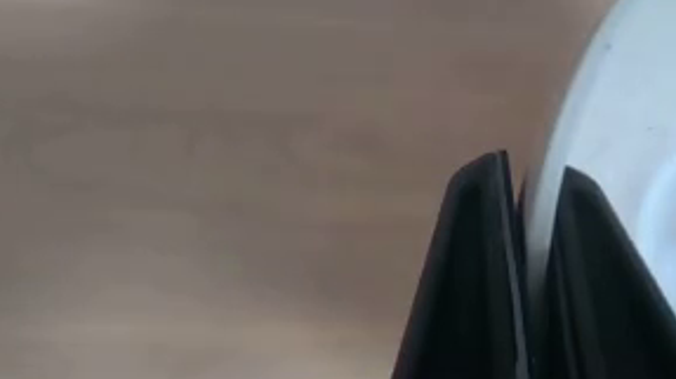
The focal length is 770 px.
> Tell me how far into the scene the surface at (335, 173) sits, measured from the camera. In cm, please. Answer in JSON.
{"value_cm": 20.8}
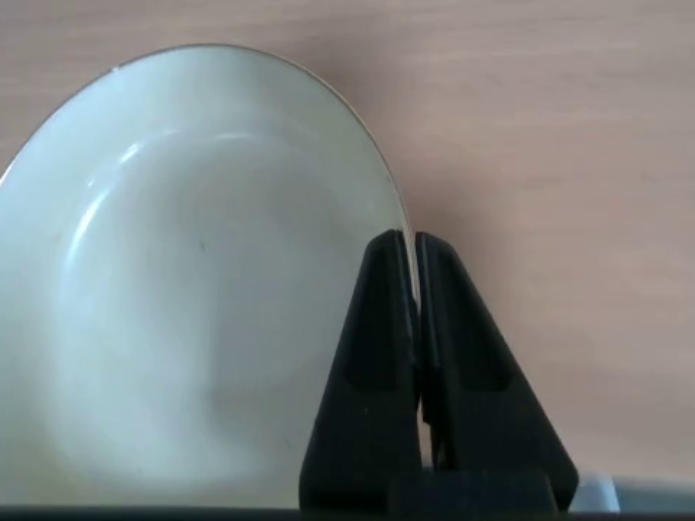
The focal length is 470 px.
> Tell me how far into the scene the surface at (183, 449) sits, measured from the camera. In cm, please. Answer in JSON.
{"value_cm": 16.4}
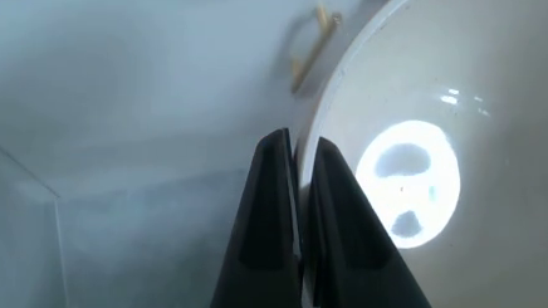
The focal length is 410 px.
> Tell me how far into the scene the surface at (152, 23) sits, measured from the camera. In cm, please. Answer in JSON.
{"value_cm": 32.6}
